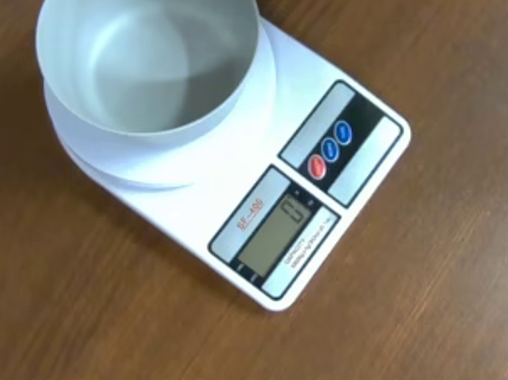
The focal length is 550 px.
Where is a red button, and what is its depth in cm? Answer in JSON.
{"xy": [317, 165], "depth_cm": 34.7}
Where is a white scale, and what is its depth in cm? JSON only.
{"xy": [258, 192], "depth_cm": 34.0}
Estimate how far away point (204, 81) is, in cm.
33.2
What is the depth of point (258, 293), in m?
0.333
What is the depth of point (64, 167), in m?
0.364
